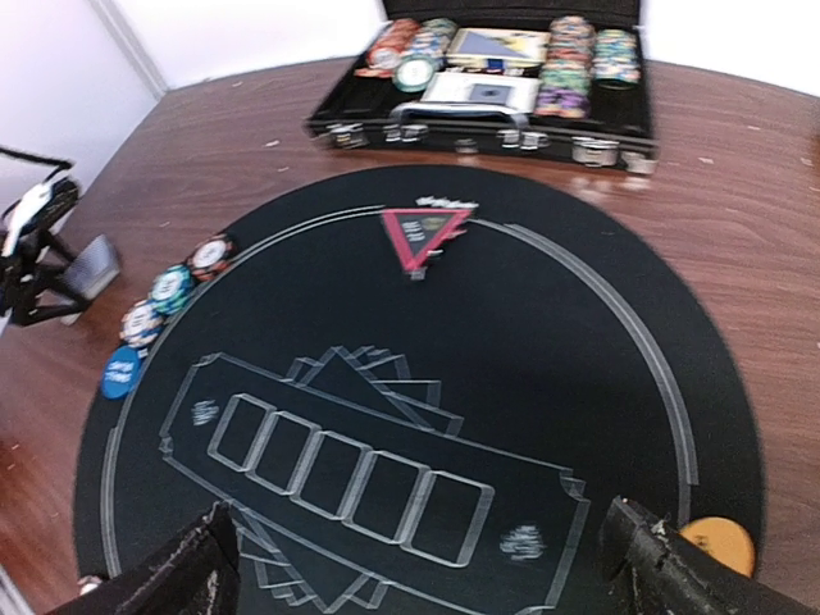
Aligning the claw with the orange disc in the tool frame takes fifteen centimetres right and nine centimetres down.
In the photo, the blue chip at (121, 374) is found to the left of the gripper.
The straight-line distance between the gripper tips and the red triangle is twenty-two centimetres.
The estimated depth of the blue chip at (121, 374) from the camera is thirty centimetres.
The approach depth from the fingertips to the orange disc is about four centimetres.
